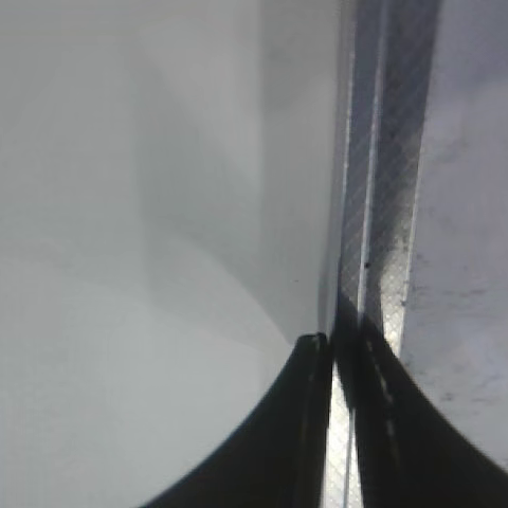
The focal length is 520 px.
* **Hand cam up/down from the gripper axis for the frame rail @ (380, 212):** up
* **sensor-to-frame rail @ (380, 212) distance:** 11cm
